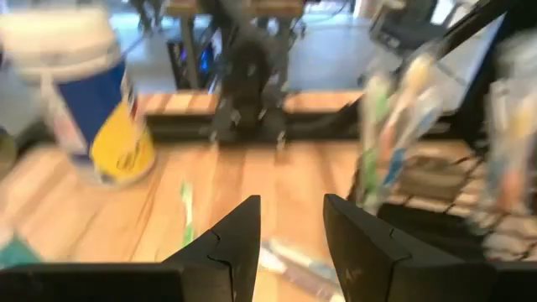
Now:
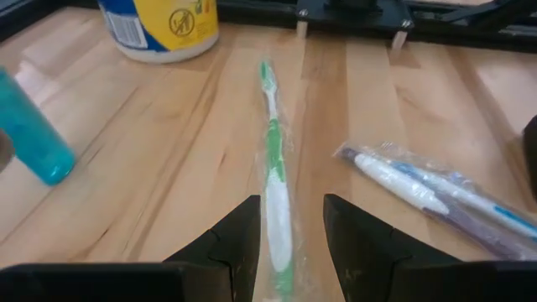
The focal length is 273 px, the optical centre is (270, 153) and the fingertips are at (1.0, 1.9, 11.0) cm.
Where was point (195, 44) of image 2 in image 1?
[137, 172]
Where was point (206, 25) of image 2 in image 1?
[144, 158]
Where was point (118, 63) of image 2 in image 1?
[82, 192]
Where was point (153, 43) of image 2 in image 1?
[106, 179]
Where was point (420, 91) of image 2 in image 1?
[292, 183]
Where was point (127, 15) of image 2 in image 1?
[87, 161]
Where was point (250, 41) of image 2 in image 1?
[178, 159]
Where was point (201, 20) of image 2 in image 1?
[140, 156]
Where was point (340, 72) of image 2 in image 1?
[240, 176]
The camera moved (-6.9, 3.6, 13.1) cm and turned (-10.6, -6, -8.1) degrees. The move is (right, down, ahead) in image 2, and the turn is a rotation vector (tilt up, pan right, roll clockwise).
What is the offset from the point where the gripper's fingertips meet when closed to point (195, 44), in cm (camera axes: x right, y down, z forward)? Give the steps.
In image 1: (137, 172)
Lens distortion: small
With the camera's turn undone = (137, 172) rotated by (10.6, 6, 8.1) degrees = (172, 105)
Parallax in y = 105 - 44 = 61 px
Pixels from centre = 105 - 153 = -48 px
Depth = (focal length * move down - pixels from centre * move ahead) / parallax = (273 * 3.6 - (-48) * 13.1) / 61 = (982.8 - (-628.8)) / 61 = 1611.6 / 61 = 26.4 cm
Right of the camera ~ -7.3 cm
Down from the camera ~ -10.7 cm
Offset = (right, down, depth) - fingertips = (-7.3, -10.7, 26.4) - (1.0, 1.9, 11.0) = (-8.3, -12.6, 15.4) cm
Would closing now pinch that exact spot? no
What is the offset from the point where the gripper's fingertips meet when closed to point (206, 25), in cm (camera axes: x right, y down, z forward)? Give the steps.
In image 1: (144, 158)
Lens distortion: small
With the camera's turn undone = (144, 158) rotated by (10.6, 6, 8.1) degrees = (179, 92)
Parallax in y = 92 - 25 = 67 px
Pixels from centre = 92 - 153 = -61 px
Depth = (focal length * move down - pixels from centre * move ahead) / parallax = (273 * 3.6 - (-61) * 13.1) / 67 = (982.8 - (-799.1)) / 67 = 1781.9 / 67 = 26.6 cm
Right of the camera = (x - centre x) * depth / focal length = (206 - 270) * 26.6 / 273 = -6.2 cm
Down from the camera = (y - centre y) * depth / focal length = (25 - 153) * 26.6 / 273 = -12.5 cm
Offset = (right, down, depth) - fingertips = (-6.2, -12.5, 26.6) - (1.0, 1.9, 11.0) = (-7.2, -14.4, 15.6) cm
Would closing now pinch that exact spot? no
